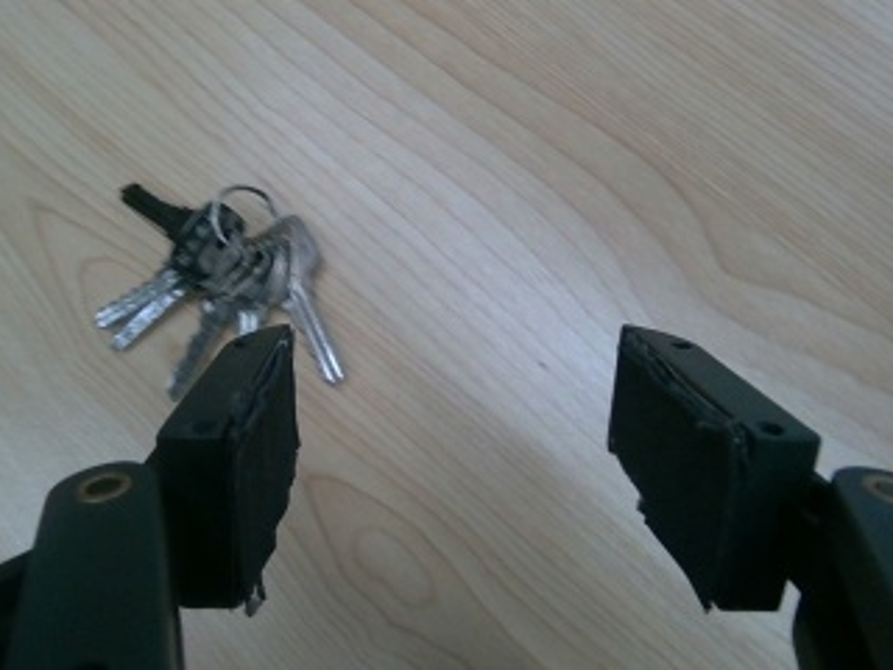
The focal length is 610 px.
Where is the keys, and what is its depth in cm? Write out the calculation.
Location: (219, 280)
Edge pixels: (121, 296), (315, 275)
Size in the image = sqrt((315 - 121)^2 + (296 - 275)^2) = 195 px
True size: about 6.1 cm
Distance = focal length * true size / size in the image = 610 * 6.1 / 195 = 19.1 cm
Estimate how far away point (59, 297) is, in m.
0.187
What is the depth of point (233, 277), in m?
0.174
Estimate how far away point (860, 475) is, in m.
0.067
